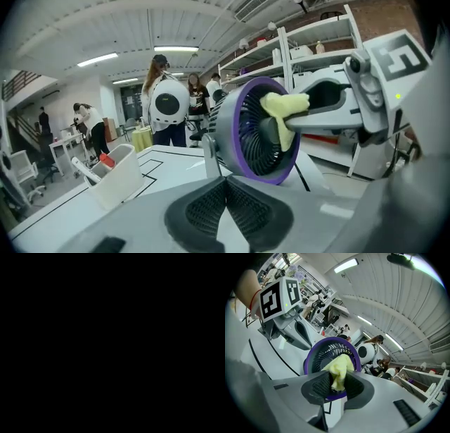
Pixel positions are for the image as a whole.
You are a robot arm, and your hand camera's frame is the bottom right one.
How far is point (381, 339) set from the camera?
3.349 feet

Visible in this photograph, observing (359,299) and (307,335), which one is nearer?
(307,335)

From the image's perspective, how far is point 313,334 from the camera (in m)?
0.445

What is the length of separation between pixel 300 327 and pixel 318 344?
0.082 m

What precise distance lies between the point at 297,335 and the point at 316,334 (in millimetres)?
269

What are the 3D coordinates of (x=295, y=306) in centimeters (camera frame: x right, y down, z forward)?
(-10.8, -9.5, 9.5)

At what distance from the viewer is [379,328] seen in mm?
3024

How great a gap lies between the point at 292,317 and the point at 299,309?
0.027 metres

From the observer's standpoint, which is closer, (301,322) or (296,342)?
(296,342)

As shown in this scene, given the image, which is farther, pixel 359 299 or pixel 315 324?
pixel 315 324

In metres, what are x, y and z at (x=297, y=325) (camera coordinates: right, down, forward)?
(-0.127, -0.059, 0.135)

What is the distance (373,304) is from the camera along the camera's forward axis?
5.879ft

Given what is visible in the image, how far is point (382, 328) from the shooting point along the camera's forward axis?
268.2 centimetres

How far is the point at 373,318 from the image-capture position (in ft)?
9.374

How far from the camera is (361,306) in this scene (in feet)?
9.147

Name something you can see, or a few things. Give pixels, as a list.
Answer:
- cloth (339, 371)

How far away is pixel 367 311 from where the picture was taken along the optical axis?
8.910 feet

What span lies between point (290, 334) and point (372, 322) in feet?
13.887
